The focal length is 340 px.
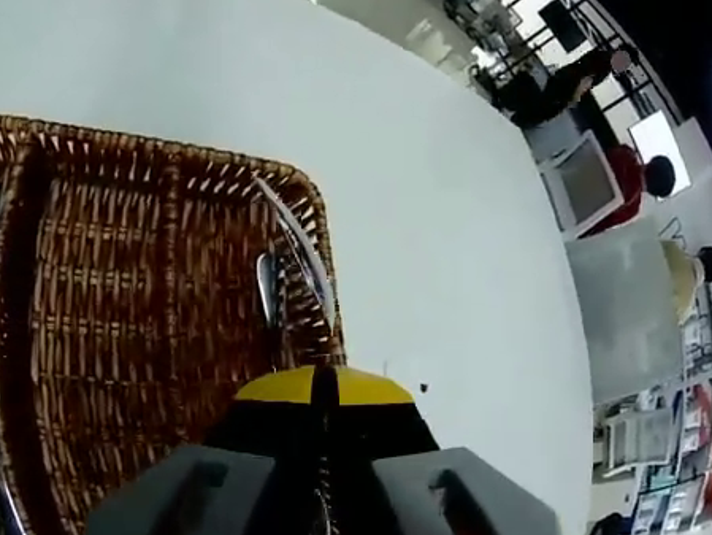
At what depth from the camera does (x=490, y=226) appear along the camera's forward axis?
444 mm

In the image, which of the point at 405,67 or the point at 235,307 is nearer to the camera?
the point at 235,307

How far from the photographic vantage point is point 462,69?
3.307 meters

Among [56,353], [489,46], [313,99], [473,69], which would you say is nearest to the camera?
[56,353]

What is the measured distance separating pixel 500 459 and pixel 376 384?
13.62 inches

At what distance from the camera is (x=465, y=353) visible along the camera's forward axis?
1.083 feet

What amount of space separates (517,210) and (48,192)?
2.025ft

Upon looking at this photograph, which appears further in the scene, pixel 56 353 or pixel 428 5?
pixel 428 5

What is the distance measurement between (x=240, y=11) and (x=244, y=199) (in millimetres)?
241

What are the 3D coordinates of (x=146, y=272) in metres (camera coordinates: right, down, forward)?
(-0.114, 0.006, 0.159)

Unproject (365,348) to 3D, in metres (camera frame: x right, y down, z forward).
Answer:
(0.008, 0.063, 0.254)

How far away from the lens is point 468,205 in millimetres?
419

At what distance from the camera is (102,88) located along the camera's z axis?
0.532ft

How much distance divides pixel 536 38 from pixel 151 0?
5.584 meters

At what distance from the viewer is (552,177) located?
5.121 feet

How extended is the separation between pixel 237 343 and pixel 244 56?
0.830 ft

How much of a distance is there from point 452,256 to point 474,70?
434.4 centimetres

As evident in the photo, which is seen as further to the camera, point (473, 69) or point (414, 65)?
point (473, 69)

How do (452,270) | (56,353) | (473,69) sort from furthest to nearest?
1. (473,69)
2. (452,270)
3. (56,353)

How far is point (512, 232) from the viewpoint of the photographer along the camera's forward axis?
492 mm

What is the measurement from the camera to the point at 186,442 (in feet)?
0.479

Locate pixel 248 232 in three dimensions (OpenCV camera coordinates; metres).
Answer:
(-0.068, -0.021, 0.204)

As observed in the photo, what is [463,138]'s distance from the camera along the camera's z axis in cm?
48.2
